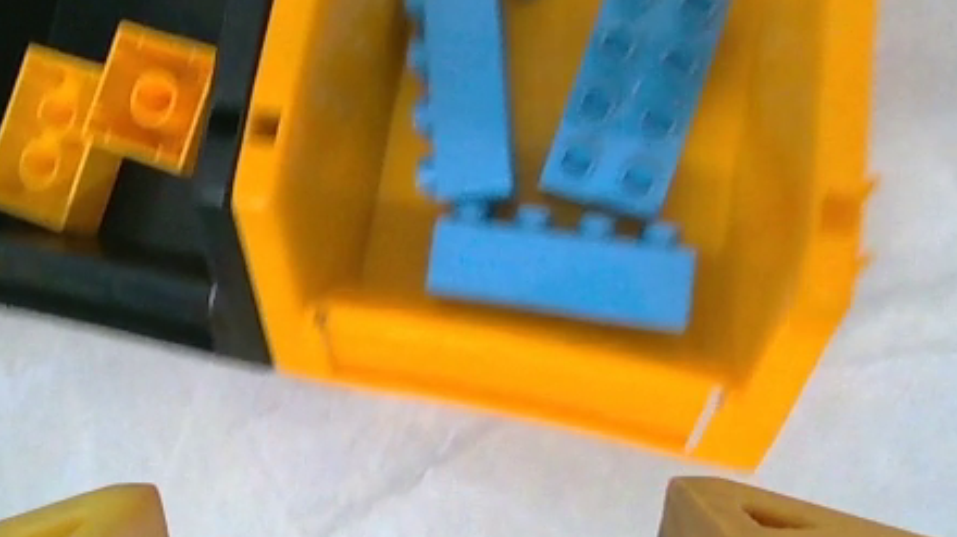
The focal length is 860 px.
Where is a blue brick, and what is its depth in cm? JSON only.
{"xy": [616, 148], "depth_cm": 22.1}
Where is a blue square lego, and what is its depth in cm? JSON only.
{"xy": [453, 3], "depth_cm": 22.1}
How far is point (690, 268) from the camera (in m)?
0.202
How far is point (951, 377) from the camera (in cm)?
21.8
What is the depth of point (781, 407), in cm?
17.8
